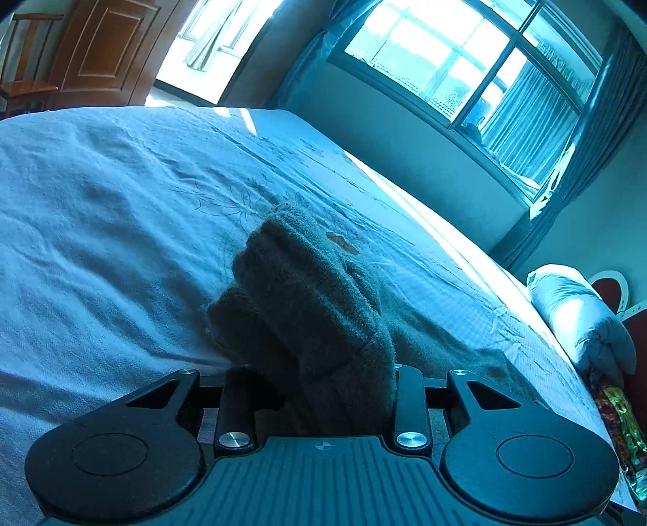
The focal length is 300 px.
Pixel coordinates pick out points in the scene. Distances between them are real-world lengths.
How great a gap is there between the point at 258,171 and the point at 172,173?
153mm

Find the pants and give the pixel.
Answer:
(307, 291)

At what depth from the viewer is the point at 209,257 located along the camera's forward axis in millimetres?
212

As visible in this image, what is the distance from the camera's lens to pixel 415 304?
36.4 cm

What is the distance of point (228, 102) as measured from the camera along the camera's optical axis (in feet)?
4.931

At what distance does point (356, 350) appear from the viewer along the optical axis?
0.085 metres

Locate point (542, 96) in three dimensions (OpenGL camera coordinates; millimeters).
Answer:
(1528, 1289, -1400)

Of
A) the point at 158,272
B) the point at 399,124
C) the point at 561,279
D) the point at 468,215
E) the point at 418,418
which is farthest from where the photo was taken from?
the point at 468,215

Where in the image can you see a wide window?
(464, 68)

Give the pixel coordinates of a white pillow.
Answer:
[578, 311]

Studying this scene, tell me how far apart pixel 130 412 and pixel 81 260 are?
0.125 metres

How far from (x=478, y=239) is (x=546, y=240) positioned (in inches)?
19.77

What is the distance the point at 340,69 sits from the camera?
1375 mm

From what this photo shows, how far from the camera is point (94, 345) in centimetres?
10.9

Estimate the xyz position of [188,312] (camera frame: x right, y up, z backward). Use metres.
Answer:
(-0.078, -0.018, -0.163)

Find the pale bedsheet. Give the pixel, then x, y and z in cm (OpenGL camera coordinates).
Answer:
(121, 211), at (-14.8, 5.2, -18.3)

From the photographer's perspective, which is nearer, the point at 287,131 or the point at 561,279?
the point at 287,131

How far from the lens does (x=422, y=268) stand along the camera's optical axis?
487 millimetres

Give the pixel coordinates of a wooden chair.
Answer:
(28, 84)

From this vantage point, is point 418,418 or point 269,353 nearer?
point 418,418

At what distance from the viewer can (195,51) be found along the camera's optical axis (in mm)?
2409

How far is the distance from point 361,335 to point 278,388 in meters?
0.035
